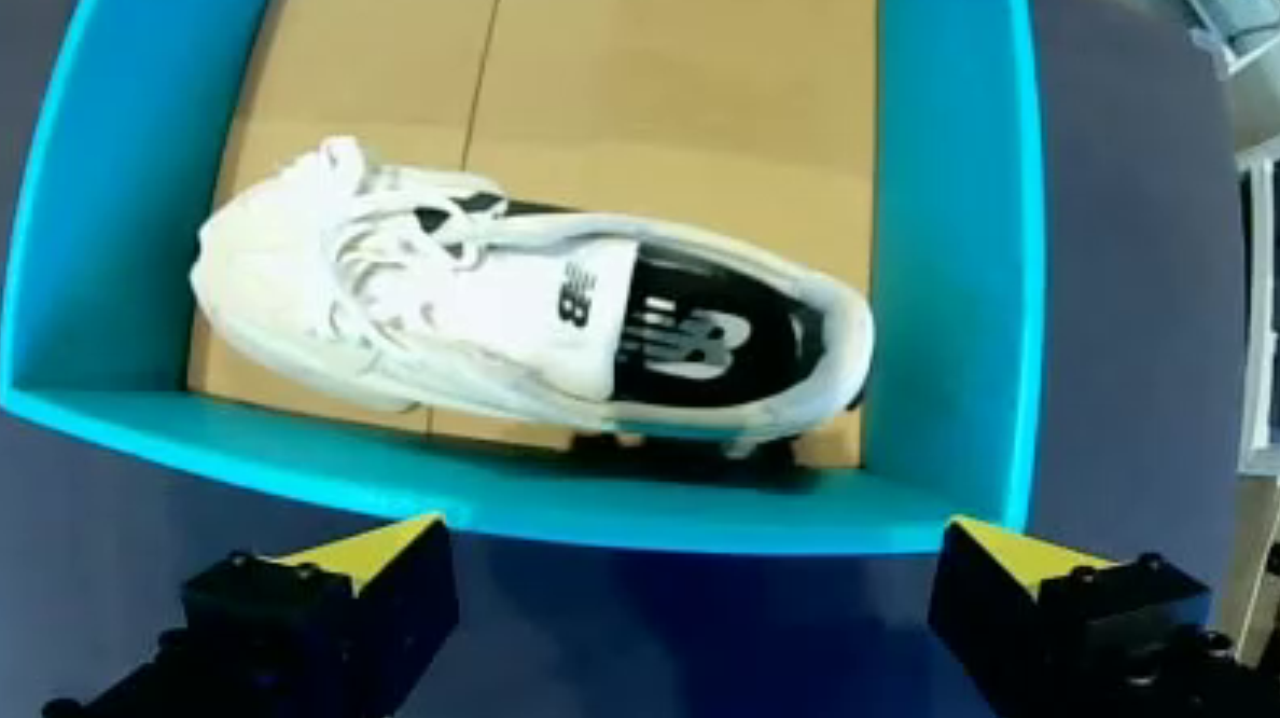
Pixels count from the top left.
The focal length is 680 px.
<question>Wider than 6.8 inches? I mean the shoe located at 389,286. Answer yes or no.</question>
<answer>no</answer>
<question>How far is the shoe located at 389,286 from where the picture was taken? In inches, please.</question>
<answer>approximately 8.9 inches</answer>
